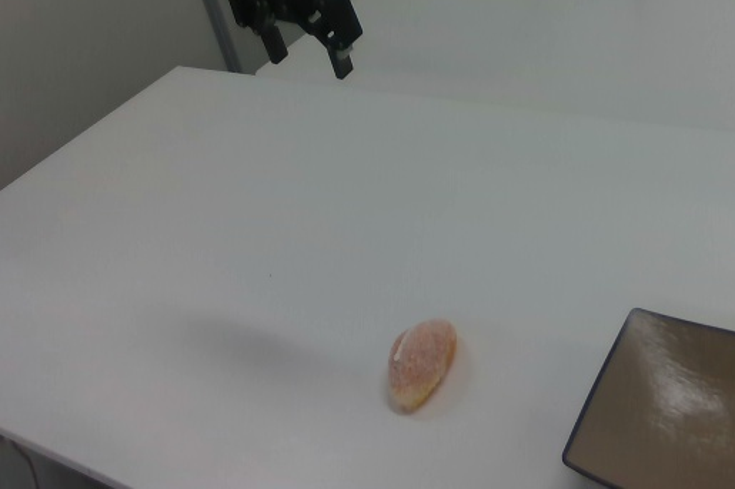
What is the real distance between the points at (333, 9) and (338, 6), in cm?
0.9
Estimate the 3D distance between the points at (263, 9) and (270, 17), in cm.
2.9
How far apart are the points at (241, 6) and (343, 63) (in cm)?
12.6
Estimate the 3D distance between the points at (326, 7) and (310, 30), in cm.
3.9
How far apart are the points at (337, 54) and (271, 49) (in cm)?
9.5
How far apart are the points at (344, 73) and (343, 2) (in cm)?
8.3
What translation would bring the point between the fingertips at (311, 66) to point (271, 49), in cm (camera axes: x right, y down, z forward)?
-4.4, -1.9, 0.5
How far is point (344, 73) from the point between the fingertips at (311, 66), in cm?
5.3
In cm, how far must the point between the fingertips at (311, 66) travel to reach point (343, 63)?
5.9
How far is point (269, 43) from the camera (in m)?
0.923
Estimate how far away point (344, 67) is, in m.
0.883
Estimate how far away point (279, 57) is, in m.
0.940
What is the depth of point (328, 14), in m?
0.832
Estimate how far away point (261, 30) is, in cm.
90.8
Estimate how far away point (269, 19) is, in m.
0.896
